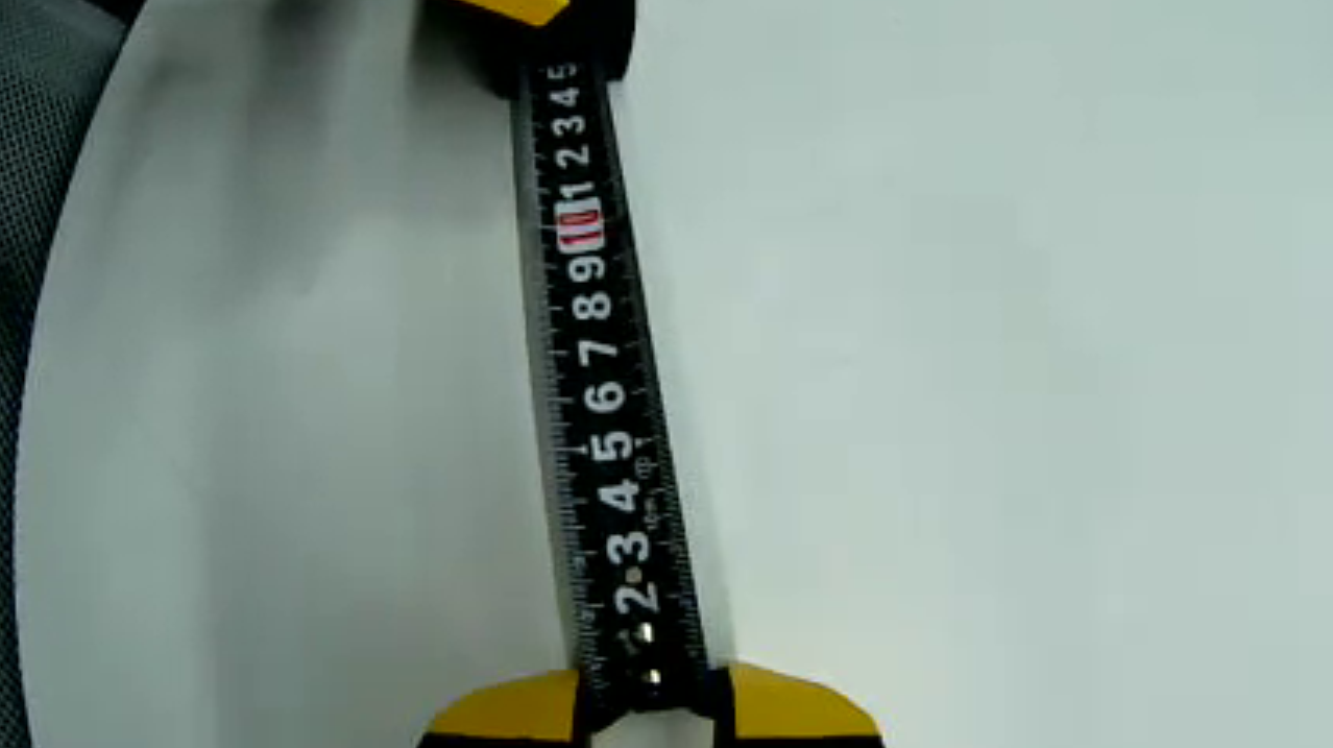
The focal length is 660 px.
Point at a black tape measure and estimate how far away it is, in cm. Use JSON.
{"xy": [602, 433], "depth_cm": 12.1}
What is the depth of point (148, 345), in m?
0.15
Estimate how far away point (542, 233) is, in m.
0.13
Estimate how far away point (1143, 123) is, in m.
0.17
